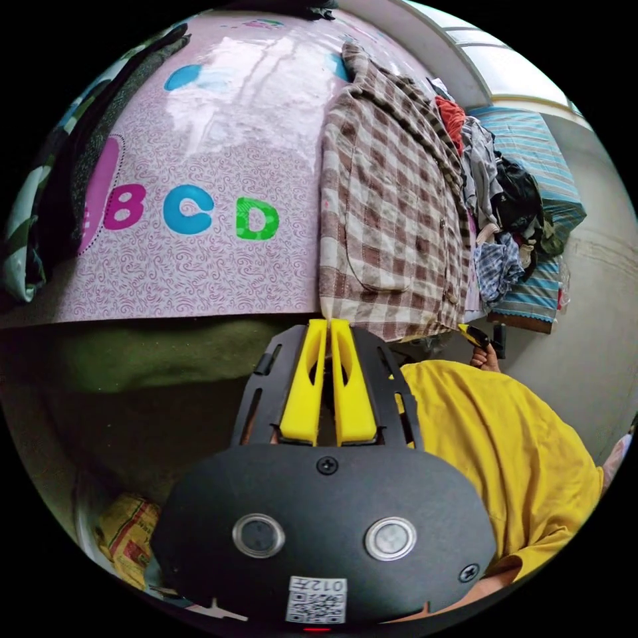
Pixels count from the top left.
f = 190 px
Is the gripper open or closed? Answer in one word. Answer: Closed
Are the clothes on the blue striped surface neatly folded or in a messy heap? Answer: In a messy heap
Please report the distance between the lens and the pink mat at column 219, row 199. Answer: ~137 mm.
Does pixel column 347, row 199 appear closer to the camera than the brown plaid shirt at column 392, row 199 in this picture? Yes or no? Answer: Yes.
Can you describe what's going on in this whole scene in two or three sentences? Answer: A black gripper with yellow fingers is in front of a surface with a pale pink patterned cover printed with colorful letters, and a brown and white checked shirt lies on it. More clothes are heaped on a blue striped surface to the right, and dark and camouflage-patterned fabric lies at the left. A person in a yellow top is beside the gripper, holding another black and yellow device.
